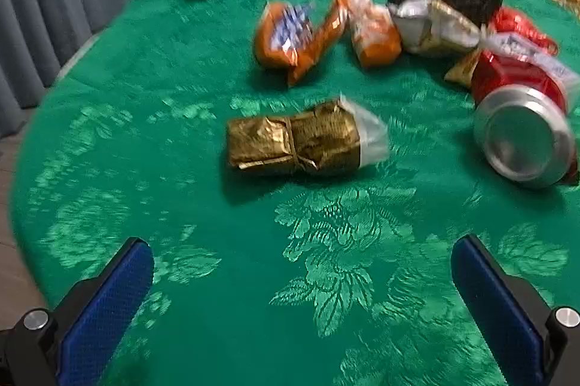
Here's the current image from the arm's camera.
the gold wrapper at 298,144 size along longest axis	3.6 inches
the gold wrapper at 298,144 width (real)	1.5 inches
